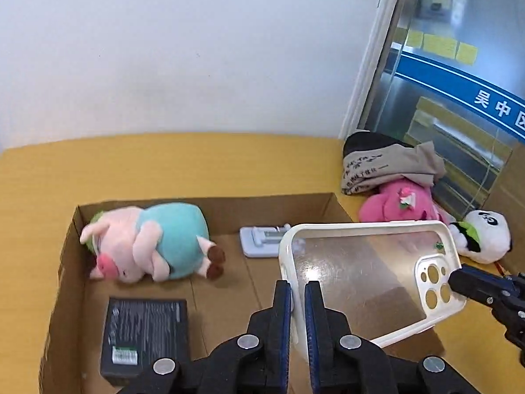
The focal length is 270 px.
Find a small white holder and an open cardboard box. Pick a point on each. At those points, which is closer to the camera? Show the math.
Small white holder: pixel (261, 241), depth ≈ 44.5 cm
Open cardboard box: pixel (73, 265), depth ≈ 26.9 cm
Comparison: 26.9 < 44.5
Closer: open cardboard box
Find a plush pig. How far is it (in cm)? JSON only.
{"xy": [152, 243], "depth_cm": 29.8}
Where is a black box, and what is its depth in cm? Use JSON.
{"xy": [144, 331], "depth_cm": 24.0}
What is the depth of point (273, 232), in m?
0.465
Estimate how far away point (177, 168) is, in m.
0.619
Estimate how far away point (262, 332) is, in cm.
8.5
